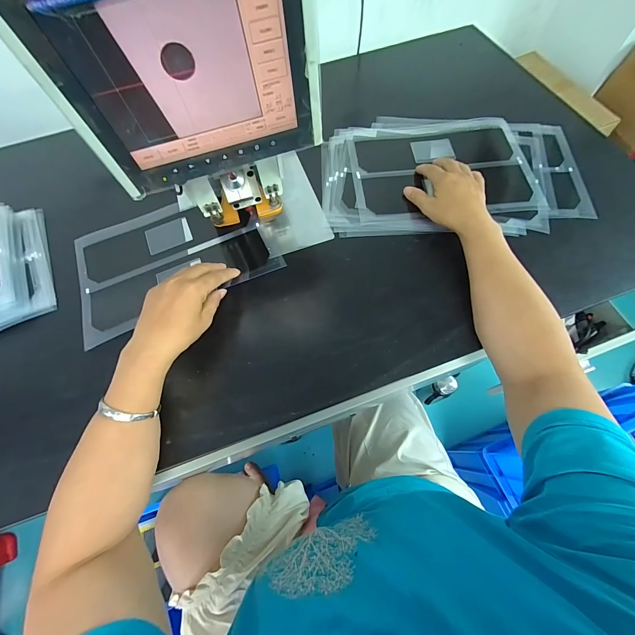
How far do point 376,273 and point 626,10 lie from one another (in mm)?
1324

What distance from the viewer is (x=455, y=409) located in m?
1.05

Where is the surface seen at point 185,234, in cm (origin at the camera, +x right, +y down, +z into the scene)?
(-20.9, -13.0, 46.7)

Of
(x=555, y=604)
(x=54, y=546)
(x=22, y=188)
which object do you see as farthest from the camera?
(x=22, y=188)

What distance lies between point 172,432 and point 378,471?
0.38m

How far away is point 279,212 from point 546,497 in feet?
1.54

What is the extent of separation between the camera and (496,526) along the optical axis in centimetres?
24.9

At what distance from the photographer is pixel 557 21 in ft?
3.54

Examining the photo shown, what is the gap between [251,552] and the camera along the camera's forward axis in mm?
402

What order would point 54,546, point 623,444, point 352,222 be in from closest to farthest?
point 623,444
point 54,546
point 352,222

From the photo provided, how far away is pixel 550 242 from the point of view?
1.416ft

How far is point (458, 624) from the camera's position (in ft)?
0.63

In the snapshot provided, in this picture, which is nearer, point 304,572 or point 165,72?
point 165,72

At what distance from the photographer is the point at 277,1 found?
223 mm

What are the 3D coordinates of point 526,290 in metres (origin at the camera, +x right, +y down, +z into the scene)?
(0.236, -0.030, 0.334)

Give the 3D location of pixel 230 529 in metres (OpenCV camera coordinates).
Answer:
(-0.117, 0.286, 0.400)

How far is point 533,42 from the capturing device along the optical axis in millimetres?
1163

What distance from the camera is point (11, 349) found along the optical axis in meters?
0.40

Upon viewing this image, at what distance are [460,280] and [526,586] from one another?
0.32 metres

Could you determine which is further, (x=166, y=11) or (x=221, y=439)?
(x=221, y=439)

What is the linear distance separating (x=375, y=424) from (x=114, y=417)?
459 millimetres

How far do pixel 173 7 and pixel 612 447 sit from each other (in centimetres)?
46.4

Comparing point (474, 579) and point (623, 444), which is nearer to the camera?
point (474, 579)
